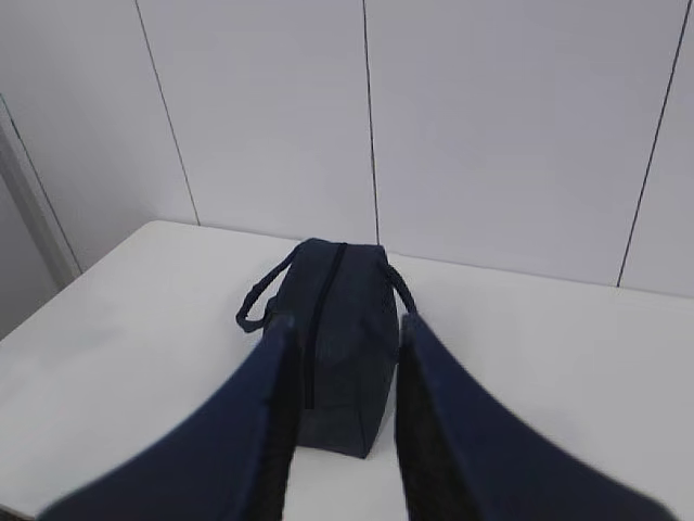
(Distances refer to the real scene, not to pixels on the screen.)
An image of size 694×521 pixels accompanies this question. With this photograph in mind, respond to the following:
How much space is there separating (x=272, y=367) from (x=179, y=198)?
3.378 ft

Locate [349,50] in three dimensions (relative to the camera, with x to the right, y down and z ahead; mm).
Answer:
(0, -266, 746)

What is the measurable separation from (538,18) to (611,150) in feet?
0.64

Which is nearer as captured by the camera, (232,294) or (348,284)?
(348,284)

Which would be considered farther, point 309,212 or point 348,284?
point 309,212

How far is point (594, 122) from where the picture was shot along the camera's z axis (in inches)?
26.82

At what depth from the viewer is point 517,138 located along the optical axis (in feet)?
2.40

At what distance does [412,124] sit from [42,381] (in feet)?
2.12

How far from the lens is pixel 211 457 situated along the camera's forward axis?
6.8 cm

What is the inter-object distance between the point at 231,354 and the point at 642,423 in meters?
0.54

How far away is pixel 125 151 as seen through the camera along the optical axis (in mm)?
1043

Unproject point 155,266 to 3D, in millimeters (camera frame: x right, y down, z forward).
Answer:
(-353, 47, 974)

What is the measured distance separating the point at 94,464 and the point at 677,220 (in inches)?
31.74

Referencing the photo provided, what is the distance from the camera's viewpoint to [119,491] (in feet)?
0.20

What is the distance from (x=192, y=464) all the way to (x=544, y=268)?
0.83 meters

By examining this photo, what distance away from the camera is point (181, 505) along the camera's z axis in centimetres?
5.7

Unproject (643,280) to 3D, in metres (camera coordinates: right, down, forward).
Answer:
(0.433, 0.059, 0.791)

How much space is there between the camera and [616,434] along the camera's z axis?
23.95 inches

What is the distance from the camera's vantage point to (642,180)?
27.71 inches

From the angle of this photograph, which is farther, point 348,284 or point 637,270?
point 637,270

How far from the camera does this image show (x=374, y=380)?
0.55 metres
